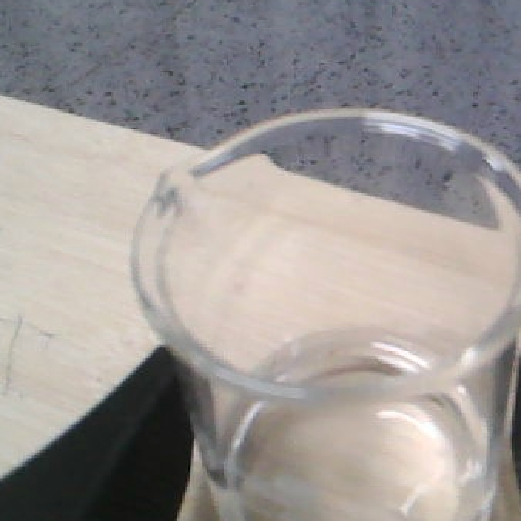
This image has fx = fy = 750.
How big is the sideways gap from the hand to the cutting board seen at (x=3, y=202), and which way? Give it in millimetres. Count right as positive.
-89

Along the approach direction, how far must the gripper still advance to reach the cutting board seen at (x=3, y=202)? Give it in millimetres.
78

